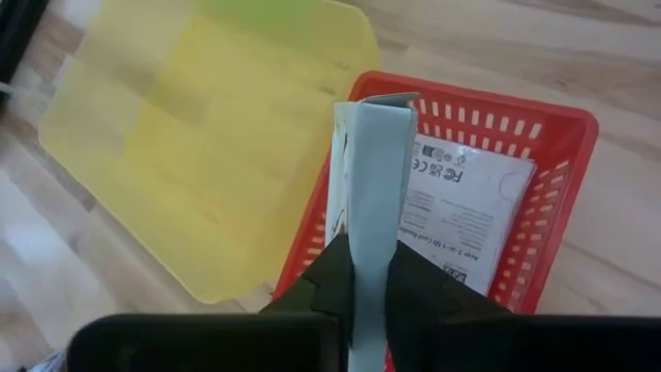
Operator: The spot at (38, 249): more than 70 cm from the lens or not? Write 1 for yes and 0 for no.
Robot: 0
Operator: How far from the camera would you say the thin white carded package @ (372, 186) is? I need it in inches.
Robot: About 3.1 in.
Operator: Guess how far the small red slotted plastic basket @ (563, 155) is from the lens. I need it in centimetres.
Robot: About 15.3 cm.
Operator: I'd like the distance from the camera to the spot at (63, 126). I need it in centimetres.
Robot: About 39.8 cm.
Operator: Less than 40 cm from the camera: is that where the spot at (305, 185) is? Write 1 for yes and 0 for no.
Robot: 1
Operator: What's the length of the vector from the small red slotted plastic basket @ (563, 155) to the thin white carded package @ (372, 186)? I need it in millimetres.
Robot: About 122 mm.
